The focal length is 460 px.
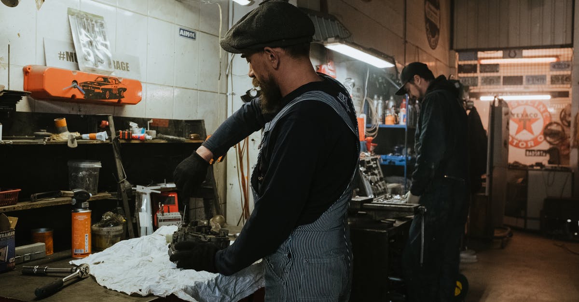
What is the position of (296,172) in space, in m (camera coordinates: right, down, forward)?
(0.02, 0.06, 1.27)

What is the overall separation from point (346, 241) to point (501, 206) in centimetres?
610

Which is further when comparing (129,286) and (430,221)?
(430,221)

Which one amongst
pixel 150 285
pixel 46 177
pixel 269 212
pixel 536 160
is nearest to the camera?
pixel 269 212

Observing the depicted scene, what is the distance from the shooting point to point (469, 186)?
3.56m

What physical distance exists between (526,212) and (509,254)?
1933 millimetres

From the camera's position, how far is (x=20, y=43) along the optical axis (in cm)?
238

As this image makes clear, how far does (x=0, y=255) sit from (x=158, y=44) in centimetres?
174

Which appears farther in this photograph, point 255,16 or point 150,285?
point 150,285

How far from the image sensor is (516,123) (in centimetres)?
915

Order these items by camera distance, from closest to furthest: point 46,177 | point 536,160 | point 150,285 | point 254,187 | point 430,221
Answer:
1. point 254,187
2. point 150,285
3. point 46,177
4. point 430,221
5. point 536,160

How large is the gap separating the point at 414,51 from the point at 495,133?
1707 millimetres

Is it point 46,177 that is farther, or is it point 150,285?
point 46,177

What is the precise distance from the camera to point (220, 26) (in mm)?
3736

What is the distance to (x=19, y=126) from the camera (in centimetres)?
234

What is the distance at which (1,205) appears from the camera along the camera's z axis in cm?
212

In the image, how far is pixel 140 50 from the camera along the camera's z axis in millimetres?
3070

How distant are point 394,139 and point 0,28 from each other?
176 inches

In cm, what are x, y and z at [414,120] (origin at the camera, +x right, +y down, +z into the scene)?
(151, -37, 552)

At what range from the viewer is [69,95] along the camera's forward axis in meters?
2.46

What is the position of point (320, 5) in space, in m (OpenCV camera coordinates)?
(0.29, -1.36, 4.25)

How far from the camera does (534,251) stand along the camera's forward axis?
21.0 ft

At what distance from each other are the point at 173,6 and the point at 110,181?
1.36 m
